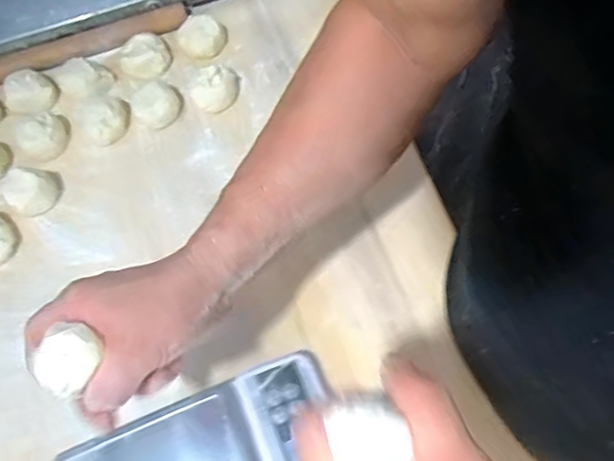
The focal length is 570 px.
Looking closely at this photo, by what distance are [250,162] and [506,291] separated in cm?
17.4

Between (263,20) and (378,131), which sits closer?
(378,131)

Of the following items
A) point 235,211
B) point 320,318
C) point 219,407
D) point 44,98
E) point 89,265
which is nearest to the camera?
point 235,211

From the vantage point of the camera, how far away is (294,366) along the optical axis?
1.546ft

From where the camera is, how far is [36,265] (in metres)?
0.56

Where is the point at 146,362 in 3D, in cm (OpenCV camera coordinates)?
(-9.3, 7.6, 32.8)

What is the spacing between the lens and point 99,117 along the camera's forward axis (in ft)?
2.01

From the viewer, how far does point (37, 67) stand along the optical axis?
67.1cm

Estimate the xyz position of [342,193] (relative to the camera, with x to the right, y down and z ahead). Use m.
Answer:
(0.024, -0.024, 0.375)

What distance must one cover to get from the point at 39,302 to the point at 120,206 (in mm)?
120

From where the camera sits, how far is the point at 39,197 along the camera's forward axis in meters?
0.57

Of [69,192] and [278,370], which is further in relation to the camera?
[69,192]

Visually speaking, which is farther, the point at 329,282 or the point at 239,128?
the point at 239,128

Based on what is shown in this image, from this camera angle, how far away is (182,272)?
1.096ft

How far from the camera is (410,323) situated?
1.651ft

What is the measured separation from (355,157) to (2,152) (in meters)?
0.44

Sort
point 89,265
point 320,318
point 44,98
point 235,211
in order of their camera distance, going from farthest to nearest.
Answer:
point 44,98
point 89,265
point 320,318
point 235,211

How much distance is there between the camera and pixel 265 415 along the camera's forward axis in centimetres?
44.9

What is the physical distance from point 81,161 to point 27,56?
16.6 cm

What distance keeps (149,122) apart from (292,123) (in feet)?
1.01

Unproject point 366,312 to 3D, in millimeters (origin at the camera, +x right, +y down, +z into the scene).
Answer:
(54, 74, 514)

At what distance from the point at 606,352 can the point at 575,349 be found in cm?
1.8

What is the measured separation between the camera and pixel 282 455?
0.44 metres
